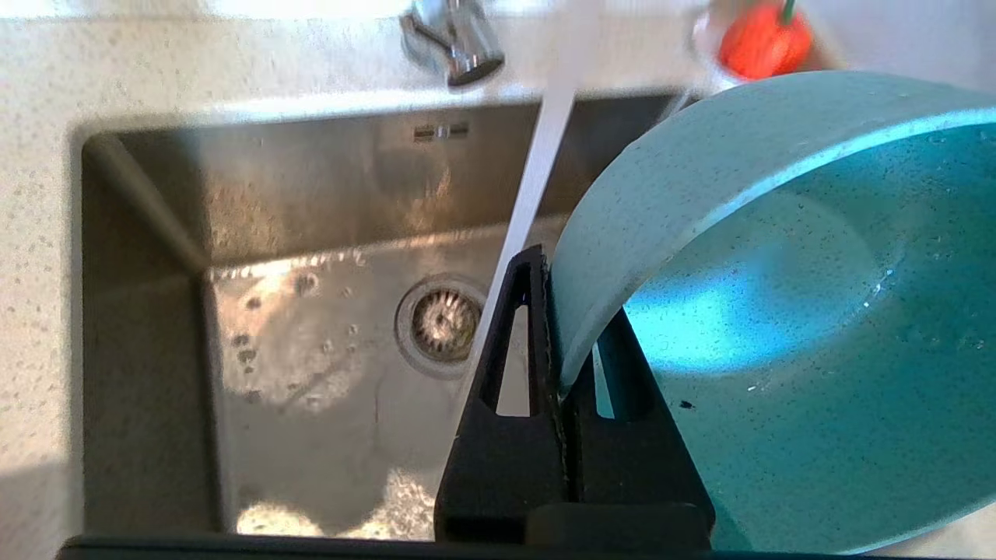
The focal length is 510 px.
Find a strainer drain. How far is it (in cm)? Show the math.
Pixel: (437, 317)
Edges: (422, 371), (450, 275)
Size in the image = sqrt((450 - 422)^2 + (371 - 275)^2) = 100 px
Actual size: about 10.7 cm
Depth = focal length * actual size / size in the image = 510 * 10.7 / 100 = 54.6 cm
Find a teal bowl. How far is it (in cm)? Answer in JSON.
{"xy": [794, 351], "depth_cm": 18.3}
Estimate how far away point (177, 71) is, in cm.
34.9
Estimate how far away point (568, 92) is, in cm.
42.1
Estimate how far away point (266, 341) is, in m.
0.486
